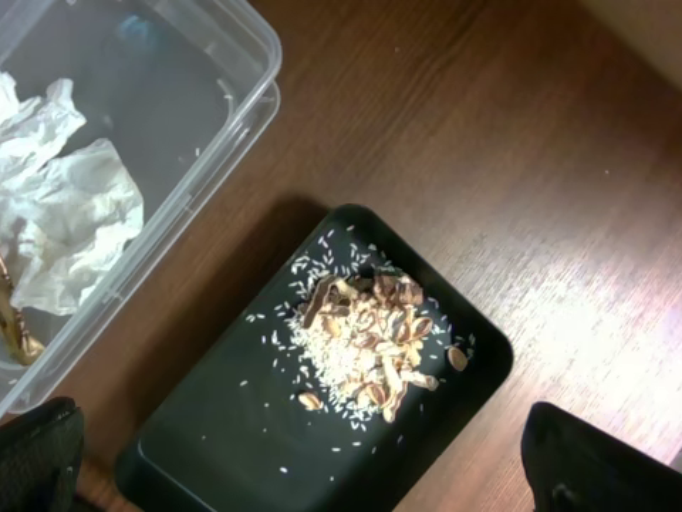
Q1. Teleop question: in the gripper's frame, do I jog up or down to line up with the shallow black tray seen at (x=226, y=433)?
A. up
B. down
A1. B. down

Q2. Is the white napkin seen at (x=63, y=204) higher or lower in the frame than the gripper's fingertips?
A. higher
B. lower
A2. A. higher

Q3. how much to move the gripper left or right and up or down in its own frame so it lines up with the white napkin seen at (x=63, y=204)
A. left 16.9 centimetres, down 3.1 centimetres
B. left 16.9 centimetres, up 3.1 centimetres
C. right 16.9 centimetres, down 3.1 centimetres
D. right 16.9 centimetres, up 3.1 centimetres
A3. A. left 16.9 centimetres, down 3.1 centimetres

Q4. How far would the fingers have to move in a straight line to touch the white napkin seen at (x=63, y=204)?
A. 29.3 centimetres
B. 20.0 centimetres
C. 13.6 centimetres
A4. A. 29.3 centimetres

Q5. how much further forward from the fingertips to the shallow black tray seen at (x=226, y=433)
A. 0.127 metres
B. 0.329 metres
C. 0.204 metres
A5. C. 0.204 metres

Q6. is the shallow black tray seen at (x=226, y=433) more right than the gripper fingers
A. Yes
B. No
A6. B. No

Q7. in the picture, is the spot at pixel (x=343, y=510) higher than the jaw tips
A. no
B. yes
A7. A. no

